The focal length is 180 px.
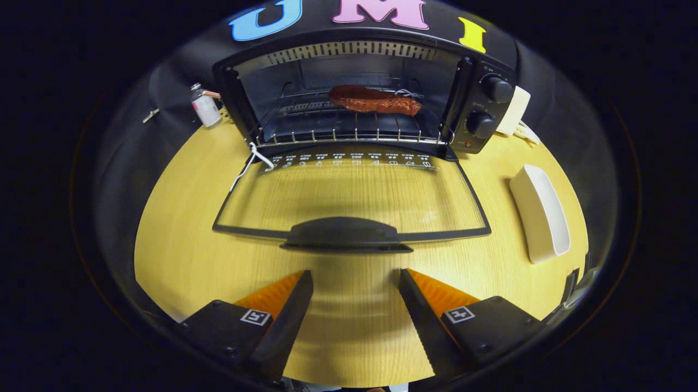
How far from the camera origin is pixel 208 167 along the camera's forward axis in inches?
9.87

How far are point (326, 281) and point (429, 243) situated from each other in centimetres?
11.2

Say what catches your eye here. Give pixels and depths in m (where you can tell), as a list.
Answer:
- dark handle [344, 235]
- wire rack [338, 131]
- white oblong dish [539, 212]
- black toaster oven [479, 103]: 0.128 m
- wooden table [180, 244]
- white plug block [515, 111]

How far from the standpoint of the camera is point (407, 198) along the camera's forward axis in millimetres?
197

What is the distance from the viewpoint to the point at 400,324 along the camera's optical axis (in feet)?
0.41

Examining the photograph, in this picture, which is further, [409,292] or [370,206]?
[370,206]

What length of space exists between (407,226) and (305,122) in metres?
0.23

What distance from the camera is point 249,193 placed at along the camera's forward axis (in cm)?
21.0

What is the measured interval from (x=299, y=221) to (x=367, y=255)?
82 mm

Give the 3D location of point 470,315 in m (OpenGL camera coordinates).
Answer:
(0.058, -0.064, -0.056)

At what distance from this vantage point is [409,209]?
189 millimetres

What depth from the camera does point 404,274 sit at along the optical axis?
136 millimetres

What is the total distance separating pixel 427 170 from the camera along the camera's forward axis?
0.22 m

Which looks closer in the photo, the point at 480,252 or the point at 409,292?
the point at 409,292

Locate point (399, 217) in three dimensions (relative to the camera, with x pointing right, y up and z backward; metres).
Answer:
(0.048, -0.017, -0.185)

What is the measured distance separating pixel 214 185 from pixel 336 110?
241 mm

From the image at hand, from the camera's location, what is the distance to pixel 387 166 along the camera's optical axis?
222mm

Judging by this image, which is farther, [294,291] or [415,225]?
[415,225]
